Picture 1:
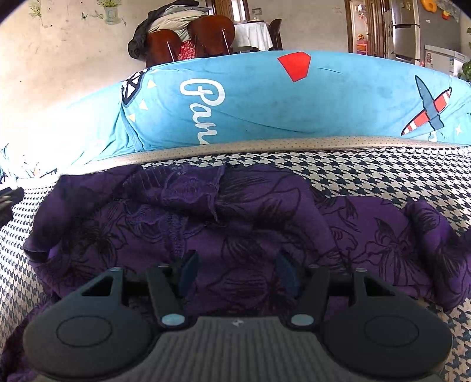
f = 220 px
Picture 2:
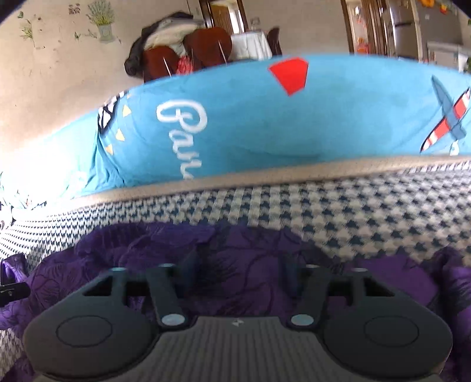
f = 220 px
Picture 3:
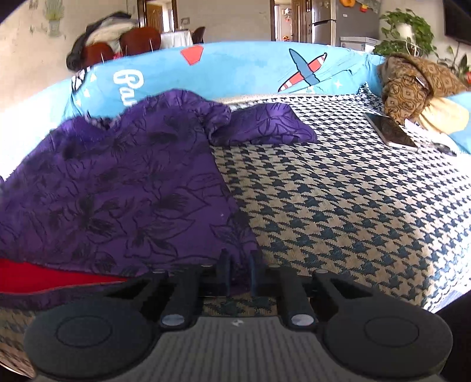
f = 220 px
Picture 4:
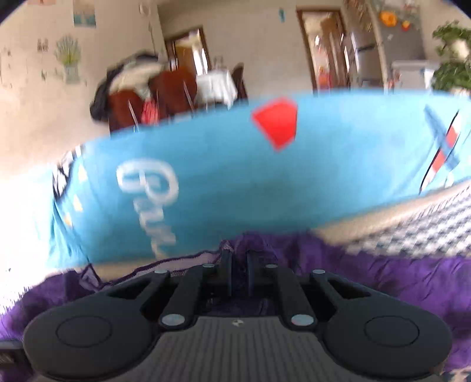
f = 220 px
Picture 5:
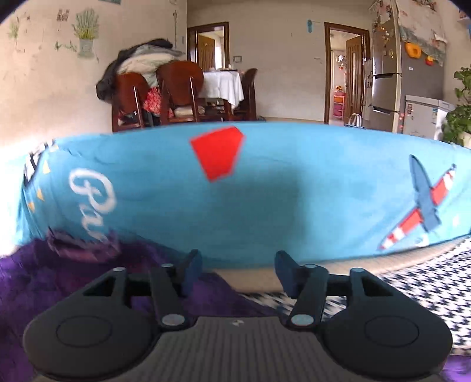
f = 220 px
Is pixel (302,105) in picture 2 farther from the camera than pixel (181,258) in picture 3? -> yes
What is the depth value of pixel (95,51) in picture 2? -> ~104.3 centimetres
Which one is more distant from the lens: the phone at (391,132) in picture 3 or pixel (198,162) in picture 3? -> the phone at (391,132) in picture 3
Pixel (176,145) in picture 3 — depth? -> ~30.5 centimetres
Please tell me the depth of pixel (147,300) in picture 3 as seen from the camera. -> ~6.4 centimetres
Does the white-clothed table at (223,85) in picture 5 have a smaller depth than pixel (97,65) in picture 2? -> no
